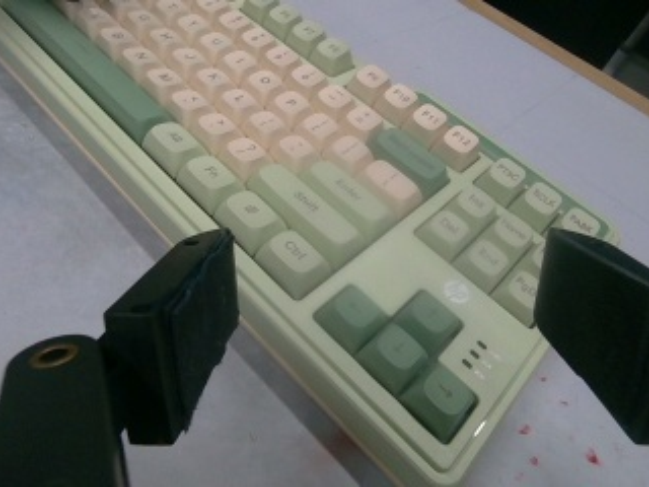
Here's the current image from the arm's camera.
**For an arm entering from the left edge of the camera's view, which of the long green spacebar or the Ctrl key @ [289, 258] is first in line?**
the long green spacebar

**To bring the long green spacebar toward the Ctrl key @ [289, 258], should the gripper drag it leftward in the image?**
no

